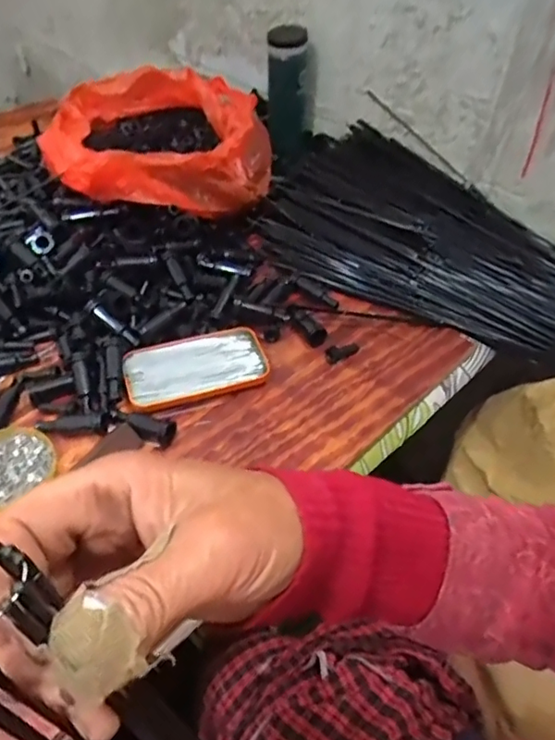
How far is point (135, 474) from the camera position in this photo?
0.20 meters

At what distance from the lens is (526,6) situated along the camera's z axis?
59.4 centimetres

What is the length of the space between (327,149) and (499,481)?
54.7 centimetres

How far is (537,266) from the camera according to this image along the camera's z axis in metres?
0.72

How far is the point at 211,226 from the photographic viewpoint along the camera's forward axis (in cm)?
74.4

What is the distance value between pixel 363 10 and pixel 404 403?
0.57 m

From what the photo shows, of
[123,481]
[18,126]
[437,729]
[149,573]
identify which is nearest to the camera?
[149,573]

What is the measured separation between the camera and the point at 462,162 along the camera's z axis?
2.696 ft

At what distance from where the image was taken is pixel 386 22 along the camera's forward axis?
77.4 centimetres

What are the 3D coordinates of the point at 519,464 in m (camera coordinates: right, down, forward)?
(0.302, 0.118, 0.711)

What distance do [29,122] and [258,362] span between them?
26.08 inches

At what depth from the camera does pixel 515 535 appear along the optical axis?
0.29 metres

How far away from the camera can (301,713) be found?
1.793 feet

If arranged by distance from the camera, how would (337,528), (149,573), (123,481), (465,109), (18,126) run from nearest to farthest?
(149,573), (123,481), (337,528), (465,109), (18,126)

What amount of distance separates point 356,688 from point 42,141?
0.72 metres

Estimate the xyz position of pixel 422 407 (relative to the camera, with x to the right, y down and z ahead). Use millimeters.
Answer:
(158, 41, 621)

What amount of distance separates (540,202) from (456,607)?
2.162 ft

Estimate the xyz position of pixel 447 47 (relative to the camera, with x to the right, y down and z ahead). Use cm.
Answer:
(22.0, -41.8, 74.0)

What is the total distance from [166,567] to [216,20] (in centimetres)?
108.1

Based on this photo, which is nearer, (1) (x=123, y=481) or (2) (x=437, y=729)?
(1) (x=123, y=481)

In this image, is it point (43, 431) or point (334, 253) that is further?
point (334, 253)

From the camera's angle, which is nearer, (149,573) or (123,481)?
(149,573)

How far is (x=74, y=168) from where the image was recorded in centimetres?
65.1
